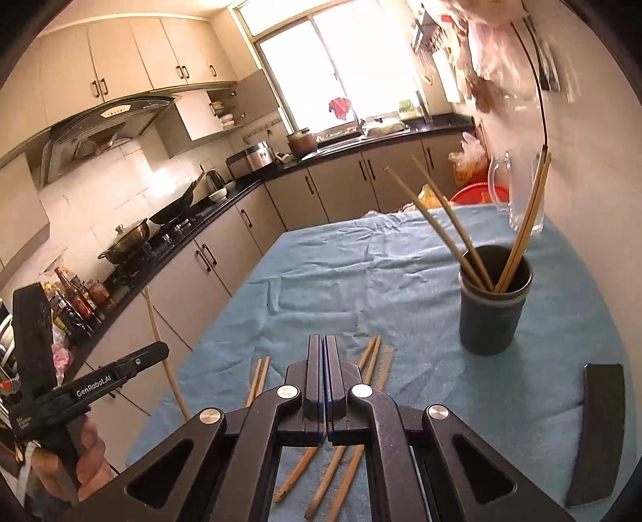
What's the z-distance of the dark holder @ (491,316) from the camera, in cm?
19.0cm.
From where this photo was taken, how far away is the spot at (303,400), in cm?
8.0cm.
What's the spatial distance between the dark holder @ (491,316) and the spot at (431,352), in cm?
9.4cm.
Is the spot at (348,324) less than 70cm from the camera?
Yes.
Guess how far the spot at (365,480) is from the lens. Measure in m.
0.171m.
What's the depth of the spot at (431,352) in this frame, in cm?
26.3cm.
